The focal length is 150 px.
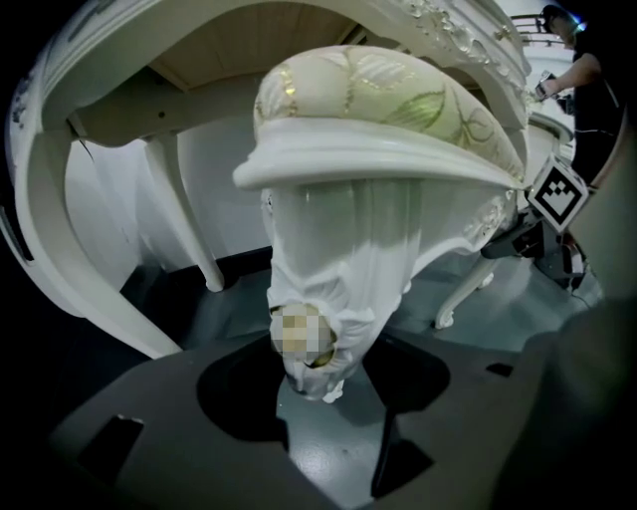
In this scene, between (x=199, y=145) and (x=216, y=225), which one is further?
(x=216, y=225)

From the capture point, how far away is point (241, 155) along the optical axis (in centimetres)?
37.2

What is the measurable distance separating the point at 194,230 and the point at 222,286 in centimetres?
25.8

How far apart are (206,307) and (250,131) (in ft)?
2.05

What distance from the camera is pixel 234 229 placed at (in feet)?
1.69

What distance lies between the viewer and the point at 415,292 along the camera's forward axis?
1.565ft

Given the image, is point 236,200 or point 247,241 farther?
point 247,241

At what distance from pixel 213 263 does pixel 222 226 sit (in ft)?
0.46

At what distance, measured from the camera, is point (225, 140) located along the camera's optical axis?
0.33 m

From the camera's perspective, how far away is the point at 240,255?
1.901ft

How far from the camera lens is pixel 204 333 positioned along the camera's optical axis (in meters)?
0.40

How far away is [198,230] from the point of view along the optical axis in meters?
0.41

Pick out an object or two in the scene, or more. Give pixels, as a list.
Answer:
- cushion [388, 100]
- white stool leg [333, 269]

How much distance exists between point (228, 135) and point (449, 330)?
2.831ft

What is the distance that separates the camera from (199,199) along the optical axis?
0.40 meters

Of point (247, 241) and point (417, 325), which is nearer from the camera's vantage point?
point (417, 325)

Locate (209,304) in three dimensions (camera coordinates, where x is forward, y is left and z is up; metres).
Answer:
(0.497, 0.435, -0.200)

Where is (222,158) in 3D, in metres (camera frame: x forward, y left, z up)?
(0.357, 0.291, 0.282)
